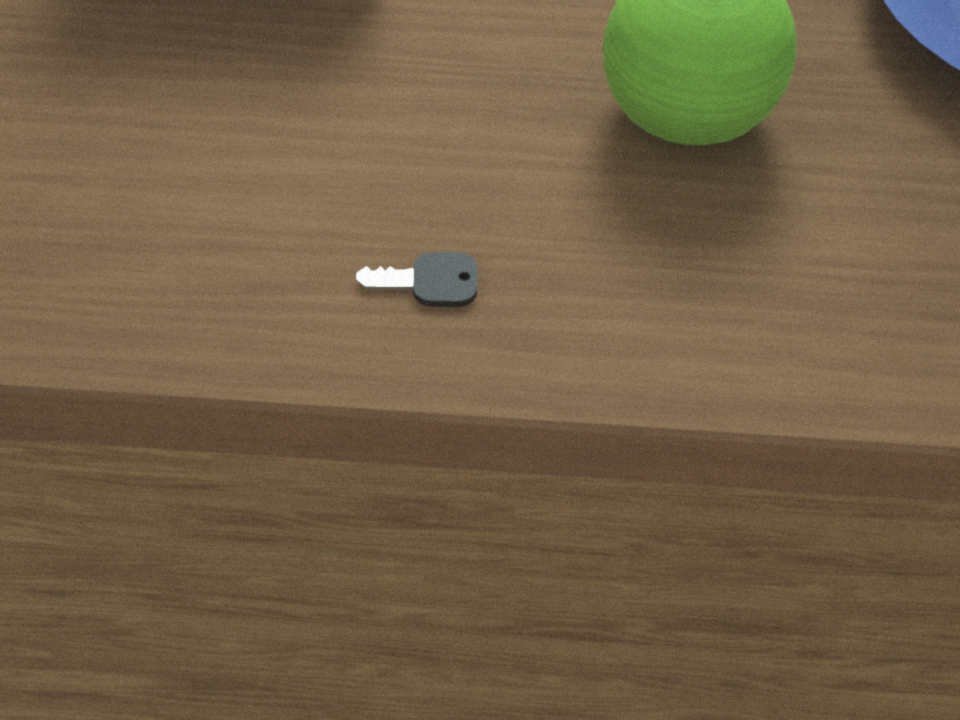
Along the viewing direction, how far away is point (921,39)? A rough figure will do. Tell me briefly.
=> 50 centimetres from the camera.
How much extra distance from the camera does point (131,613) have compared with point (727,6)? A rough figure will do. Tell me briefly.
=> 80 centimetres, approximately.
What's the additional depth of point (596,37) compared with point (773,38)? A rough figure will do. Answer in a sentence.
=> Point (596,37) is 8 centimetres farther back.
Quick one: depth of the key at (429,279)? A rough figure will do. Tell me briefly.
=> About 44 centimetres from the camera.
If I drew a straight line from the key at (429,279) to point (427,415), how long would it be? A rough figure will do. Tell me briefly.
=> Somewhere around 5 centimetres.
